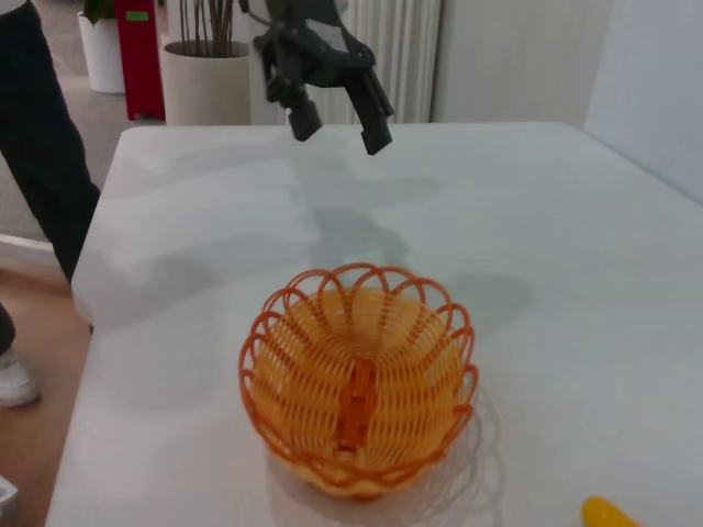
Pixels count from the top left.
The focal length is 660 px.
Q: At what distance from the camera does the spot at pixel (213,79) appear, in cm? Number only.
A: 228.5
Q: Distance, the spot at pixel (653,254) to the radiator @ (390,56), in cm? Number only.
A: 138.6
Q: Checking: how far is the radiator @ (390,56) from my camera right now, in cm? Number only.
A: 182.9
Q: Need depth of the planter @ (210,77) from the camera. In cm, please. Number only.
A: 228.0
Q: From this vantage point, how far off is the spot at pixel (263,150), in cm? Number only.
A: 77.3
Q: Check if the spot at pixel (653,254) is closer to camera than the spot at pixel (618,445).
A: no
